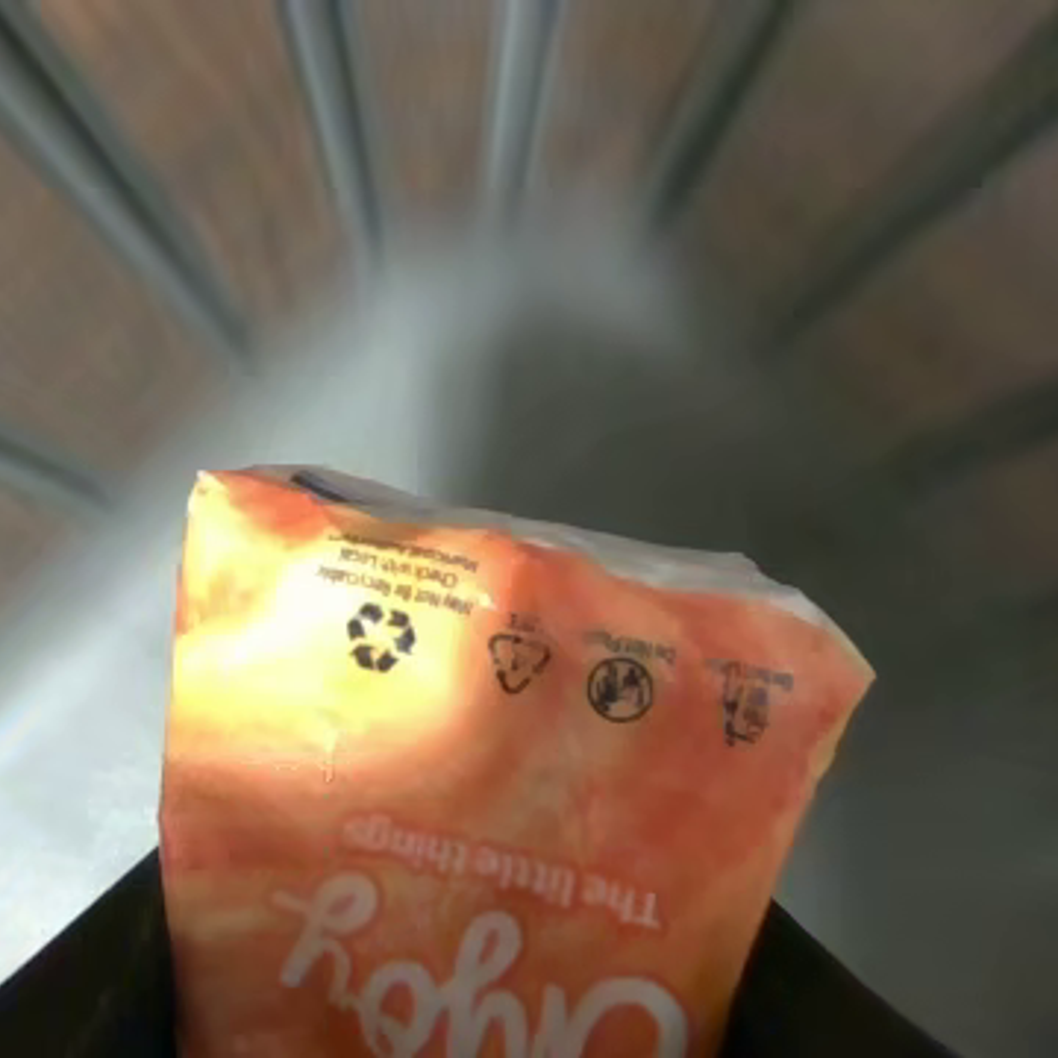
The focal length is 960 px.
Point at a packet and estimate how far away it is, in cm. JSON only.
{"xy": [512, 709], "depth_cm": 6.4}
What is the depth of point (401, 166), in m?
0.149
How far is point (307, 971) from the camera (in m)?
0.066
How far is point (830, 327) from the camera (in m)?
0.158
